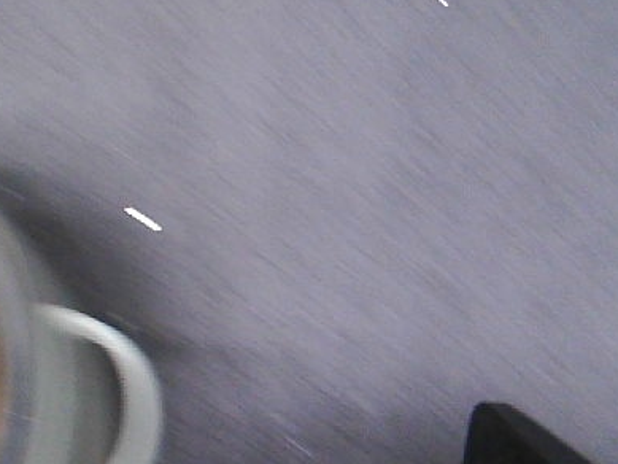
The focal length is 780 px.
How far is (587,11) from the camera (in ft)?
1.662

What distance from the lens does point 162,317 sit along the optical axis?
1.317 feet

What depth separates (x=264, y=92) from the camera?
47.7cm

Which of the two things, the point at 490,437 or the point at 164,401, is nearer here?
the point at 490,437

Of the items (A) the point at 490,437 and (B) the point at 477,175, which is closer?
(A) the point at 490,437

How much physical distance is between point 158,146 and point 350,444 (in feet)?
0.665

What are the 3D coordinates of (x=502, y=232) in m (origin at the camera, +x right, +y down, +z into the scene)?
(0.102, 0.001, 0.432)

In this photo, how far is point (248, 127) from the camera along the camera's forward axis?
0.465 m

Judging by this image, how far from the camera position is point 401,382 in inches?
15.16

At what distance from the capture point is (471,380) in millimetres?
388

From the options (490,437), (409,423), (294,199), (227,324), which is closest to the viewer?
(490,437)

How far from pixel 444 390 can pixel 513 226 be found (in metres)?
0.103

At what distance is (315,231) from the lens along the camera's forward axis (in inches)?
16.96

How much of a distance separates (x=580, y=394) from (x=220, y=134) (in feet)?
0.774

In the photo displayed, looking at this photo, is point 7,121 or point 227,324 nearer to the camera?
point 227,324

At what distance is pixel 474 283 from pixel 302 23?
7.90 inches

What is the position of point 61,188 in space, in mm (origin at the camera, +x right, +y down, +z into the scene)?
(-140, -25, 440)

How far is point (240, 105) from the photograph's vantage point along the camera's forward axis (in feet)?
1.549

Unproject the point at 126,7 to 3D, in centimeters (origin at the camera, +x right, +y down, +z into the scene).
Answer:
(-11.8, -14.5, 50.8)

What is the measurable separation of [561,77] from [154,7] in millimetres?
252

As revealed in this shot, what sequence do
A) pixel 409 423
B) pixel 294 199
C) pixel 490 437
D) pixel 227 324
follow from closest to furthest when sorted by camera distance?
pixel 490 437 < pixel 409 423 < pixel 227 324 < pixel 294 199

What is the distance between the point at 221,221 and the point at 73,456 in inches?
7.54

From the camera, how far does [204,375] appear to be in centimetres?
38.4
